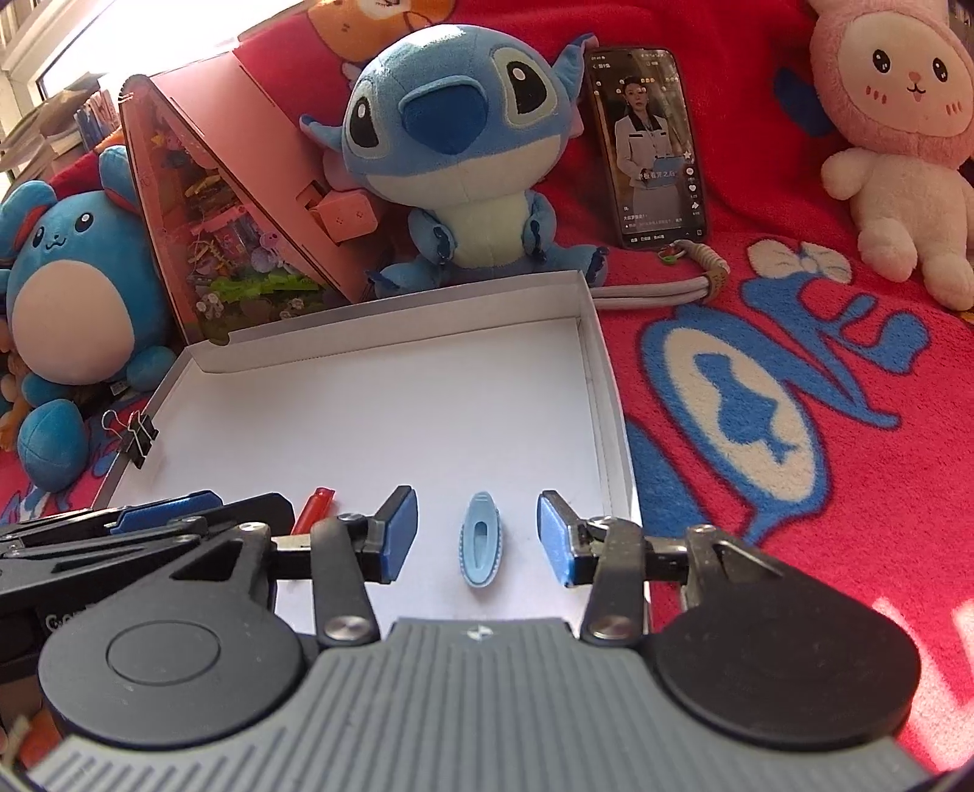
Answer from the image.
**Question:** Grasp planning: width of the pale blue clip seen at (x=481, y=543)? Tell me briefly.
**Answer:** Around 0.017m, I'd say.

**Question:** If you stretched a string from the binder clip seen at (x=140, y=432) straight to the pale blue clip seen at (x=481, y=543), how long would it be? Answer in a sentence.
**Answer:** The distance is about 0.248m.

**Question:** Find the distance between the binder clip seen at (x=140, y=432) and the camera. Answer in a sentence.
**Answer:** The binder clip seen at (x=140, y=432) sits about 0.248m away.

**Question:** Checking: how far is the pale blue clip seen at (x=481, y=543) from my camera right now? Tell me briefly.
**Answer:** Looks like 0.179m.

